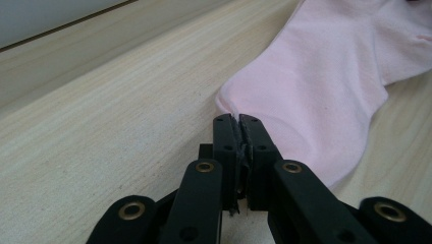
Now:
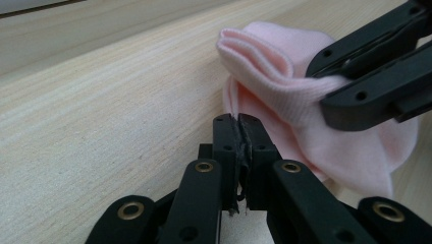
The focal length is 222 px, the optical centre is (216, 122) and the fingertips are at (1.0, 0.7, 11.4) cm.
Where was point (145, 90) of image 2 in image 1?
[126, 116]
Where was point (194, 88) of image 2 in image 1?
[184, 103]
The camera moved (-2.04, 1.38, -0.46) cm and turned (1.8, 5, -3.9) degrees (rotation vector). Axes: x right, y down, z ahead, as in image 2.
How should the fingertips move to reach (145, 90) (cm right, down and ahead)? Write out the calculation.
Match in image 1: (126, 116)
Lens distortion: small
Corrected for the turn = (126, 116) rotated by (-1.8, -5, 3.9) degrees = (103, 116)
Shift in x = 103 − 145 = -42 px
Pixels from centre = 103 − 216 = -113 px
Depth = (focal length × move right − pixels from centre × move ahead) / shift = (222 × (-2.04) − (-113) × (-0.46)) / (-42) = (-452.88 − 51.98) / (-42) = -504.86 / (-42) = 12.0 cm
Right of the camera = (x − centre x) × depth / focal length = (145 − 216) × 12.0 / 222 = -3.8 cm
Down from the camera = (y − centre y) × depth / focal length = (90 − 122) × 12.0 / 222 = -1.7 cm
Offset = (right, down, depth) − fingertips = (-3.8, -1.7, 12.0) − (1.0, 0.7, 11.4) = (-4.8, -2.4, 0.6) cm
Between the fingers? no
